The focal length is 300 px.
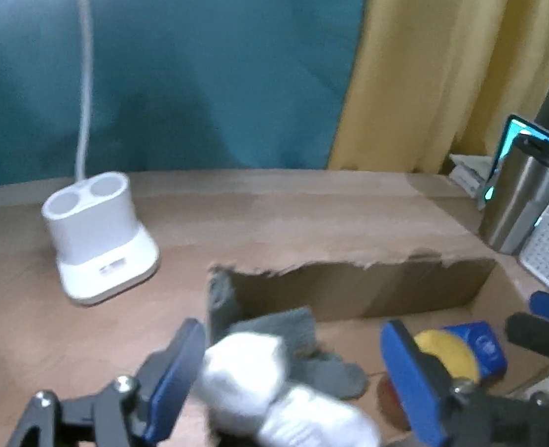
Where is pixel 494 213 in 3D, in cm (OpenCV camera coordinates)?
(30.4, -2.1, 34.1)

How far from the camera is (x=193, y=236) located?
32.4 cm

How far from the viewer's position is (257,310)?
22.2 centimetres

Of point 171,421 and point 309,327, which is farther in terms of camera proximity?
point 309,327

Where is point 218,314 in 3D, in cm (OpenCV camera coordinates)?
(-3.4, 5.4, 17.3)

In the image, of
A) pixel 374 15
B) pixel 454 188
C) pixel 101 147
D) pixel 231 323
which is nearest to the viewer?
pixel 231 323

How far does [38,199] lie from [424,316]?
1.704ft

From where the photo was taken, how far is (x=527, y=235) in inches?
12.46

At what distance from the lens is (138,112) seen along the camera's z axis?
0.36 m

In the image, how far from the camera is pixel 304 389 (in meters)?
0.12

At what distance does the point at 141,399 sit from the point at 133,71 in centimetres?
37.5

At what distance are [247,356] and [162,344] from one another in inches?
5.45

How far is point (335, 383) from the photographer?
19.1cm

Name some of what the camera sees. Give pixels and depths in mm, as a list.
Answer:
- lamp (100, 235): 255 mm
- white sock (287, 402): 108 mm
- grey sock (292, 338): 193 mm

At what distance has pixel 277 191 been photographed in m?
0.41

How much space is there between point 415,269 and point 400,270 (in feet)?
0.04

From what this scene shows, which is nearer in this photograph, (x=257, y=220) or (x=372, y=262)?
(x=372, y=262)

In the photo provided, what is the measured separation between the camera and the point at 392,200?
1.389 ft
